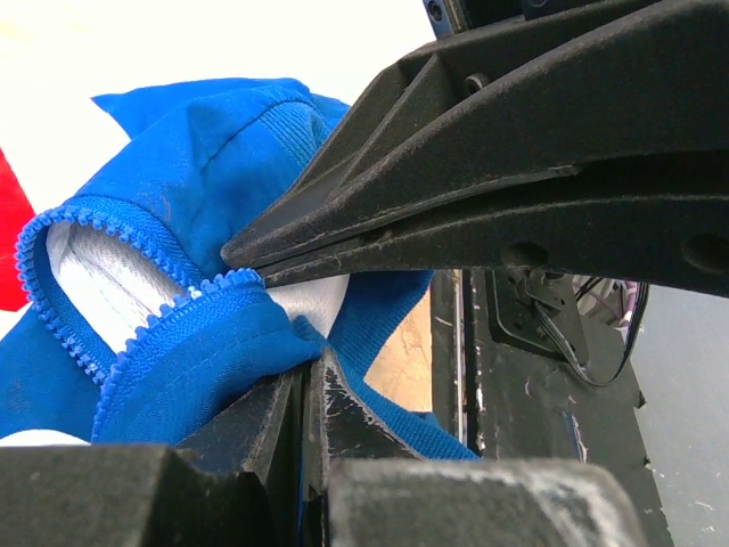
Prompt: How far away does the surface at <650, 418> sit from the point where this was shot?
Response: 316 millimeters

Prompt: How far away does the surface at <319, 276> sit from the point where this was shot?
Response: 128 millimeters

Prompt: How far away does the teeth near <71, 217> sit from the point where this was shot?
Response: 117 millimeters

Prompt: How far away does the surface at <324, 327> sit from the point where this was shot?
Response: 152 millimeters

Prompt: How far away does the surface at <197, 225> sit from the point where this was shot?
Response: 135 millimeters

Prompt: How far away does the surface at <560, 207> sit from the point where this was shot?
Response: 95 millimeters

